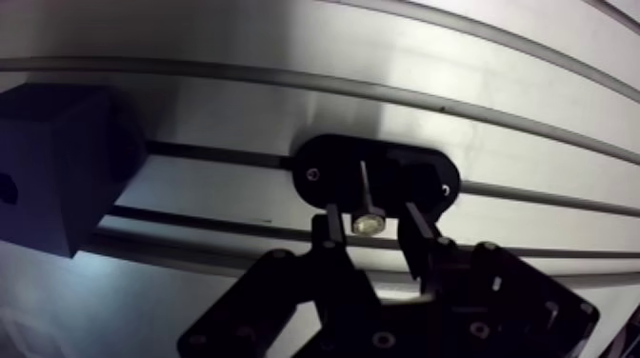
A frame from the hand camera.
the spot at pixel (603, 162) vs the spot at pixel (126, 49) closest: the spot at pixel (126, 49)
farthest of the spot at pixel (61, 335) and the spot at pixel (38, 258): the spot at pixel (61, 335)
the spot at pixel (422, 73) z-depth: 0.19 meters
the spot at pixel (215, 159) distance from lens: 0.22 meters
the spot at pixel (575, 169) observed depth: 0.22 meters
